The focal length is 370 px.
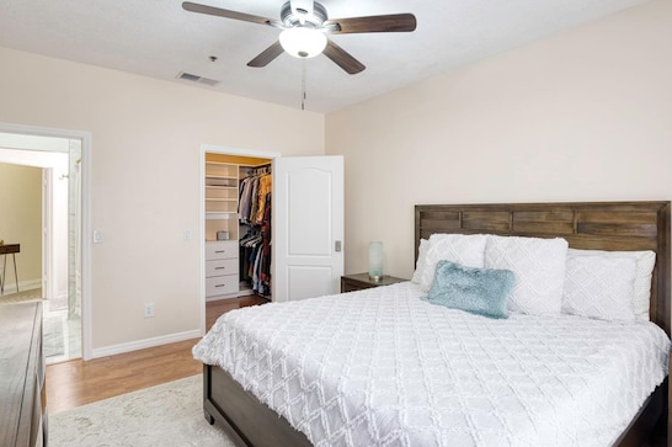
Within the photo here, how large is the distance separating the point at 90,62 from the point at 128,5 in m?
1.21

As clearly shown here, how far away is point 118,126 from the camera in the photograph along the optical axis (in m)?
3.50

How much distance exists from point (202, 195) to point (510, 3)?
319cm

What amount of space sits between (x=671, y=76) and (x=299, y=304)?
263 cm

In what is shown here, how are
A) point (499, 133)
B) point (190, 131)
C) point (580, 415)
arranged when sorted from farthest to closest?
point (190, 131)
point (499, 133)
point (580, 415)

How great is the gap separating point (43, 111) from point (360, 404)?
11.5 ft

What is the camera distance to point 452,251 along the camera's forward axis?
280cm

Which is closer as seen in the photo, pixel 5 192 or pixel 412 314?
pixel 412 314

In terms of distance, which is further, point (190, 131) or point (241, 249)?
point (241, 249)

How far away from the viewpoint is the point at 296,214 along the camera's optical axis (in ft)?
14.2

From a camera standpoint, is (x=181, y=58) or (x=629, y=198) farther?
(x=181, y=58)

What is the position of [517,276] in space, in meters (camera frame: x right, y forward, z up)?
(1.17, 2.34, -0.34)

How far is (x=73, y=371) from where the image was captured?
3152 mm

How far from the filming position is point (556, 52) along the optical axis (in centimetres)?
259

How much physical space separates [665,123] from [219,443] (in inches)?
126

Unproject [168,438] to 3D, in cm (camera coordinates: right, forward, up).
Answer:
(-97, 218, -125)

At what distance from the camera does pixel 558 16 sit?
2362 millimetres

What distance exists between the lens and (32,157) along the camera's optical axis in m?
5.35

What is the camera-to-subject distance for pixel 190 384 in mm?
2861

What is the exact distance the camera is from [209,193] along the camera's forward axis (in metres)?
5.99

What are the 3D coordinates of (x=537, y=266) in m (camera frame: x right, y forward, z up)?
(1.28, 2.30, -0.27)

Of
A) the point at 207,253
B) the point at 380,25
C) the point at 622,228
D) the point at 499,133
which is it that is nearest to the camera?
the point at 380,25

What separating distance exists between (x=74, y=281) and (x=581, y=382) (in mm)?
5099
